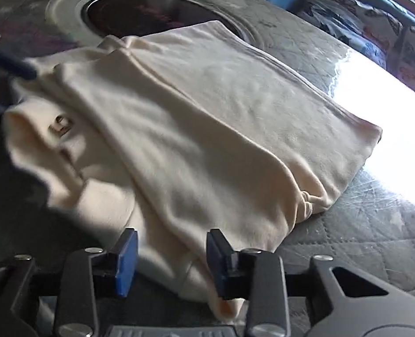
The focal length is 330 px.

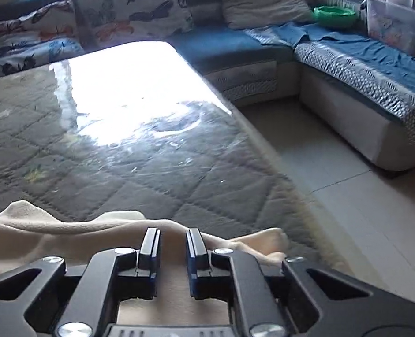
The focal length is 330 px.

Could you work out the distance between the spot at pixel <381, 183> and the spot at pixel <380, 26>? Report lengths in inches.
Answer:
About 36.5 inches
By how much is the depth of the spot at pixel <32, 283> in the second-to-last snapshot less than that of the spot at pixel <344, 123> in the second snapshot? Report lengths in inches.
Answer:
53.5 inches
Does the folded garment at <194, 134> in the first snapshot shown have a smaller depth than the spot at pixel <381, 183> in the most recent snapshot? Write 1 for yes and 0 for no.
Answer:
1
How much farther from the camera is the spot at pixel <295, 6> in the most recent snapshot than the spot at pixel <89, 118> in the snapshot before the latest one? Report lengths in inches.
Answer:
67.1 inches
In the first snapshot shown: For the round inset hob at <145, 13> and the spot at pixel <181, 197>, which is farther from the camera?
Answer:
The round inset hob at <145, 13>
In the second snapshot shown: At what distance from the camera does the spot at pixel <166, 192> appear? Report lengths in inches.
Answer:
About 9.9 inches
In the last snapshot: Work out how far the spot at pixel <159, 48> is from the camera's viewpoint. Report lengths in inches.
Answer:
About 21.4 inches
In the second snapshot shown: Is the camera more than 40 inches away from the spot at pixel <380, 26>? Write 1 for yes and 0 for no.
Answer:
1
